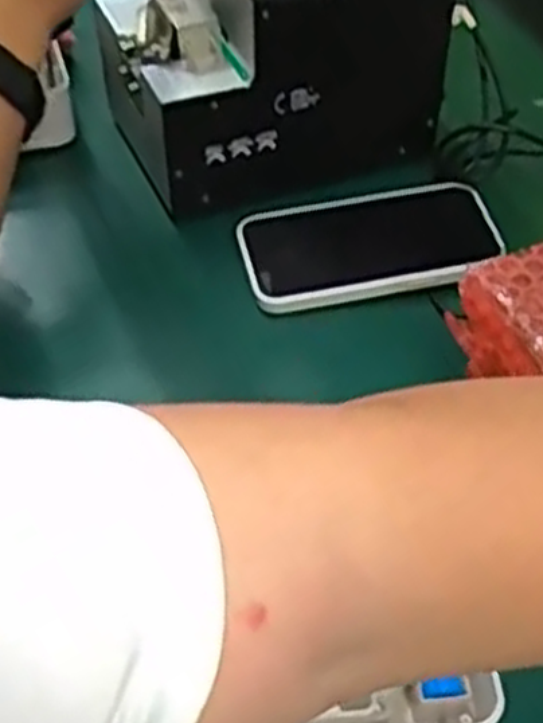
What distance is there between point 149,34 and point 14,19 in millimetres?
79

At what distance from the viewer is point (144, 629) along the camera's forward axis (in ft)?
0.679

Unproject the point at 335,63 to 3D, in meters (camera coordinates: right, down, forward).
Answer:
(0.038, -0.168, 0.603)

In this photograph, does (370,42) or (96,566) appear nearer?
(96,566)

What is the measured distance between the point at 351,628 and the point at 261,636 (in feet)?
0.083

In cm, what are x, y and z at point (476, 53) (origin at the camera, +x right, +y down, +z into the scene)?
(13.2, -19.4, 66.4)

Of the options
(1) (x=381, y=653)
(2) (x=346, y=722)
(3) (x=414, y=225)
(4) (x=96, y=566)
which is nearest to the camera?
(4) (x=96, y=566)

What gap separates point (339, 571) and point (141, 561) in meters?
0.046

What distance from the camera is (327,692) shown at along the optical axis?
25.1 cm

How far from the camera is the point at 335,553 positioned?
0.226 meters

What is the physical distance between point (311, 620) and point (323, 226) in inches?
17.37

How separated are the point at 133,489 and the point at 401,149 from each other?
0.494 metres

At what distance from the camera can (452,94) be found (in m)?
0.670

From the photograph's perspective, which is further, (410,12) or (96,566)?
(410,12)

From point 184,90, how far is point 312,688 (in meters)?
0.422

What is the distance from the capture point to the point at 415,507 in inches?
9.07

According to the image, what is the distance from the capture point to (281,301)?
0.582 m

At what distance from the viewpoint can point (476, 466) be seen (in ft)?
0.776

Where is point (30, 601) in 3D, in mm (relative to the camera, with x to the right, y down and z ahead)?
(-49, 49, 203)

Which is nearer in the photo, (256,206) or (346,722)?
(346,722)

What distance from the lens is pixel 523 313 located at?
17.93 inches

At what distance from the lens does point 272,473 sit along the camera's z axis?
0.231 m

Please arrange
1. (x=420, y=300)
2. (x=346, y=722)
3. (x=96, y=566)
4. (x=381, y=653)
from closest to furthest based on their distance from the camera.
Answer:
(x=96, y=566)
(x=381, y=653)
(x=346, y=722)
(x=420, y=300)
